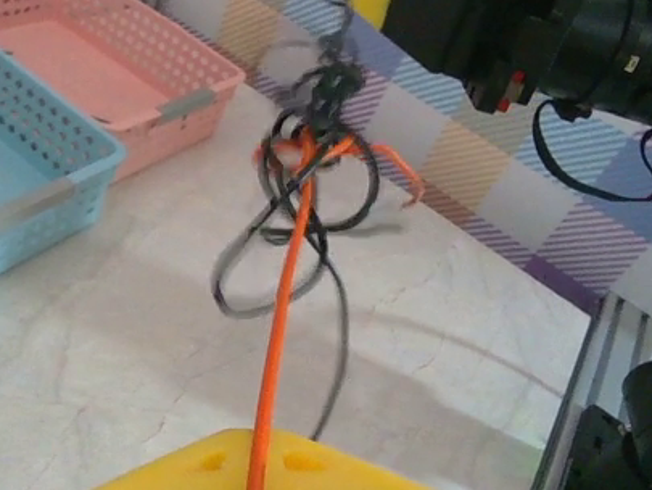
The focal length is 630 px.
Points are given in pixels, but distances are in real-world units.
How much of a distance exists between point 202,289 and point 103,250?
88 mm

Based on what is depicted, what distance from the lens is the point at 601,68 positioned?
297mm

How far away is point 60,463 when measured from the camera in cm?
37.5

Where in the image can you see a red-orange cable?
(290, 271)

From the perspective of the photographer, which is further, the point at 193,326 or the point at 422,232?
the point at 422,232

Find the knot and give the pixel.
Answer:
(309, 142)

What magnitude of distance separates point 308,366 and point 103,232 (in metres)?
0.21

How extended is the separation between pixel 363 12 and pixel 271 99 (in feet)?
2.02

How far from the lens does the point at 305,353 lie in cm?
52.0

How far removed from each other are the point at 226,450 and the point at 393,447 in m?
0.43

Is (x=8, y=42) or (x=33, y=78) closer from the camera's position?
(x=33, y=78)

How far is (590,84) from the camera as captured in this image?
30.2cm

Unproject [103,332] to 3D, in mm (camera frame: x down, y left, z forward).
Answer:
(65, 164, 454)

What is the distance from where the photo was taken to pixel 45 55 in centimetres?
67.3

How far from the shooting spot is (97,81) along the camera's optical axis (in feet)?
2.22

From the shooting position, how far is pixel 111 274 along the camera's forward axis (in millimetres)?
496

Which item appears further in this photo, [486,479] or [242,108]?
[242,108]

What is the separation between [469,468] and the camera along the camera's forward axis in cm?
50.5

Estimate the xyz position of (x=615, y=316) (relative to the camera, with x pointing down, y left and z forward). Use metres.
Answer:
(0.079, -0.318, 0.744)
